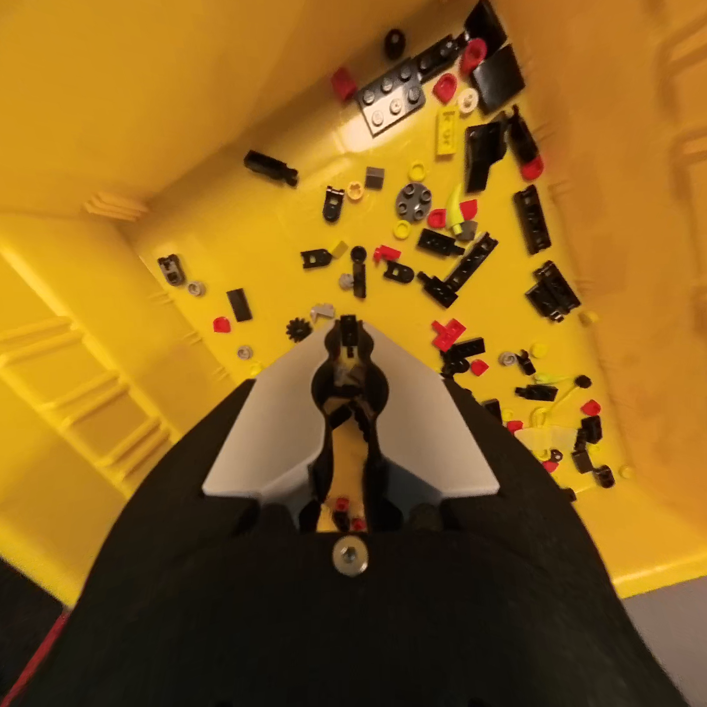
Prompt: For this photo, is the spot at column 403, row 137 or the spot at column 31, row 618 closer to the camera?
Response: the spot at column 403, row 137

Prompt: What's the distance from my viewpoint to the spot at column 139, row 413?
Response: 4.5 in

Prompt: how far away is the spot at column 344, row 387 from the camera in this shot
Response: 6.4 in

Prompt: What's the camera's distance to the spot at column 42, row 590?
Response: 55.5 in

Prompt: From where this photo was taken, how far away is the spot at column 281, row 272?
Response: 5.7 in

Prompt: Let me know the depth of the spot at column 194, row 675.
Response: 1.5 in

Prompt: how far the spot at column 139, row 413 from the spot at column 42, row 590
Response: 86.6 in

